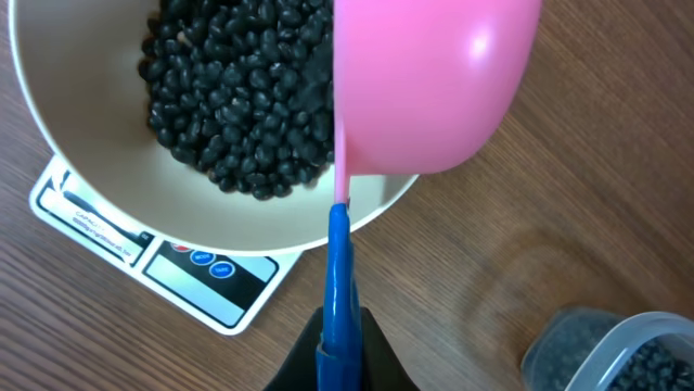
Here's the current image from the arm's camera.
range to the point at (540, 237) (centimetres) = 26.7
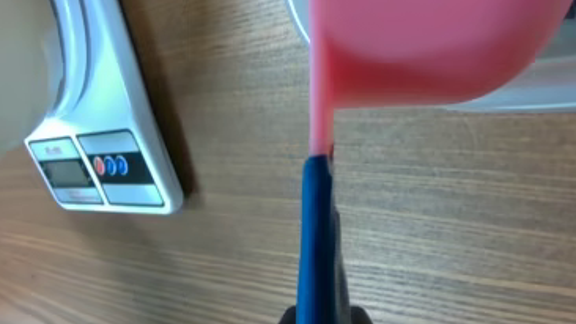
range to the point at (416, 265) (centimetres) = 25.1
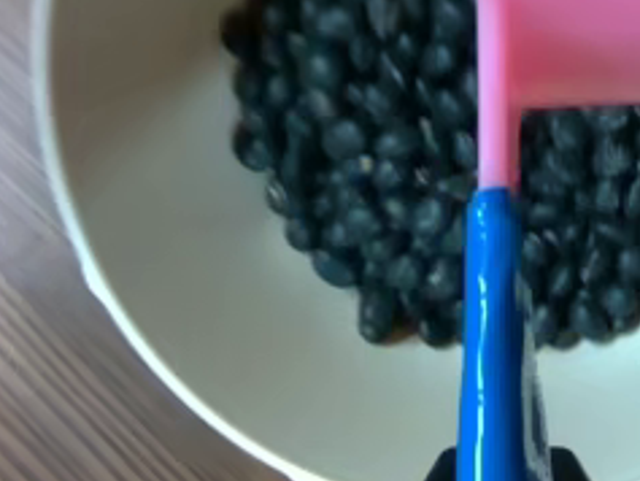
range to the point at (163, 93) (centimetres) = 20.9
